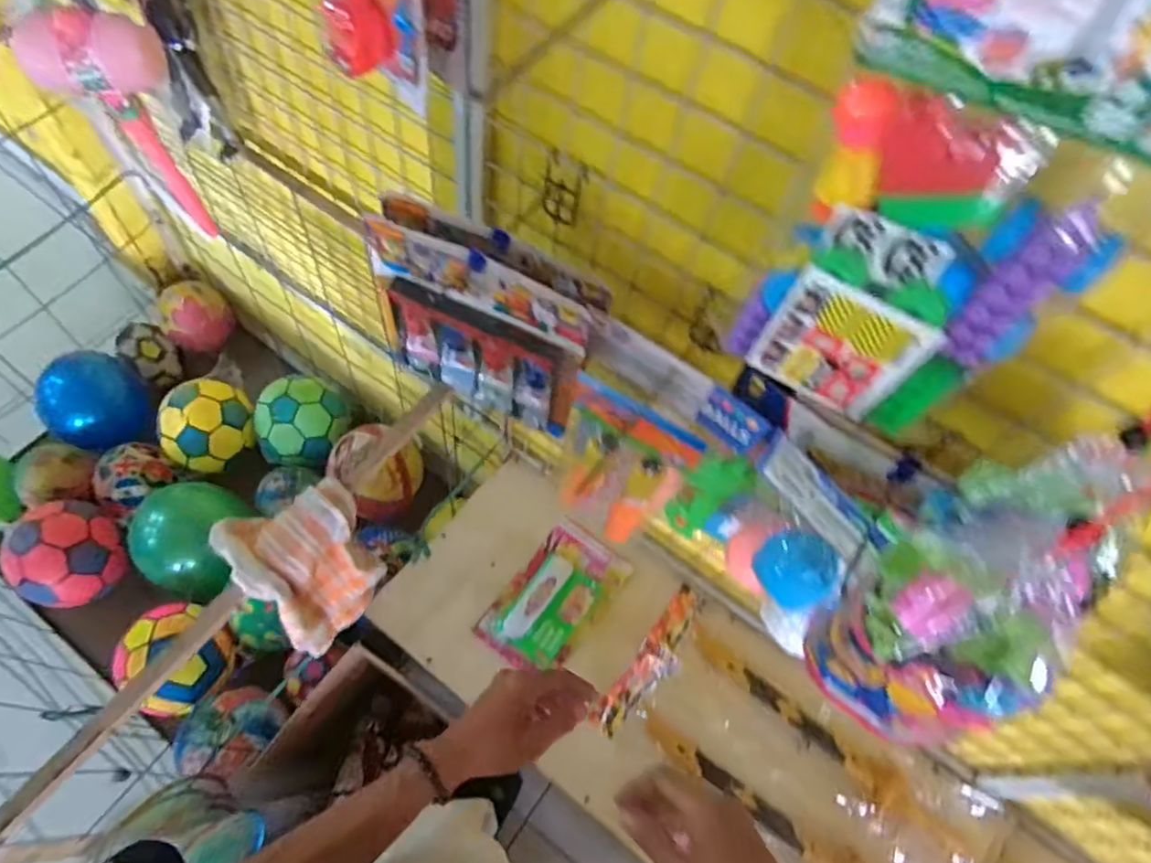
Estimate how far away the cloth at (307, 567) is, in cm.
78.0
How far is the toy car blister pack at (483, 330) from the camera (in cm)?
65.5
